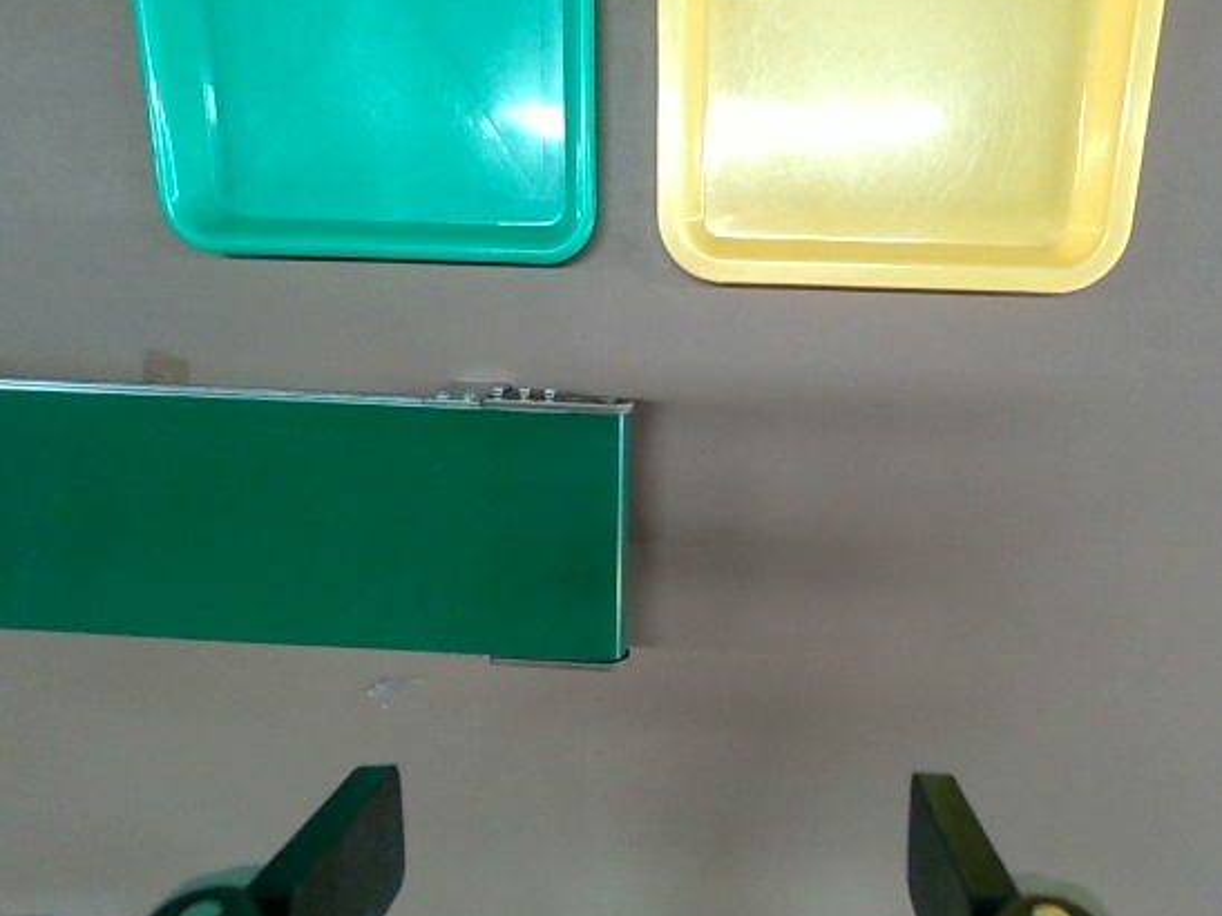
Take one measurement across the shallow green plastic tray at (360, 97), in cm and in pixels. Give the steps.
True size: about 25.1 cm
Opposite edges: (148, 101), (593, 101)
Size in pixels = 593 - 148 = 445 px
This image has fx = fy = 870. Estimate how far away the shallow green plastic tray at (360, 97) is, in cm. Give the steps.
Depth = focal length * true size / size in pixels = 870 * 25.1 / 445 = 49.1 cm
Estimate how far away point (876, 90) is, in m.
0.487
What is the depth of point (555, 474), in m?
0.484
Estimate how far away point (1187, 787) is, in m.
0.604
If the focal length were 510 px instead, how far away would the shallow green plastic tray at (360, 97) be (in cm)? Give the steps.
Depth = focal length * true size / size in pixels = 510 * 25.1 / 445 = 28.8 cm
